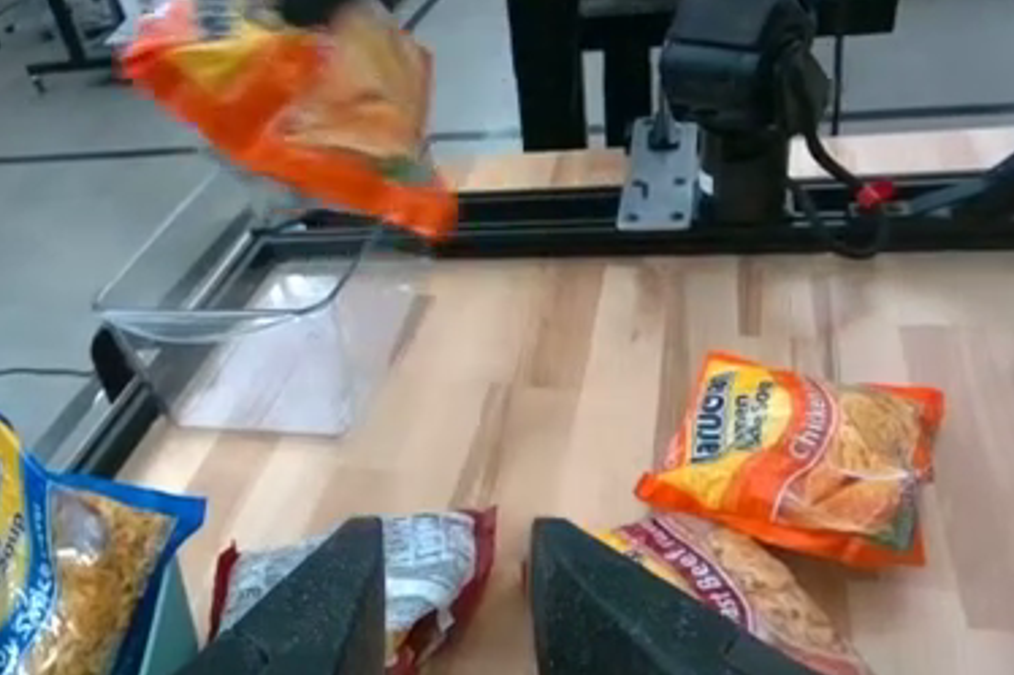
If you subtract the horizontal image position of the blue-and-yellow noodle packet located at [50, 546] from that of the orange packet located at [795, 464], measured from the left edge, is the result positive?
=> yes
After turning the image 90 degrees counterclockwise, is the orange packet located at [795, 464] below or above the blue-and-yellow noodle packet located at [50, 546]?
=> above
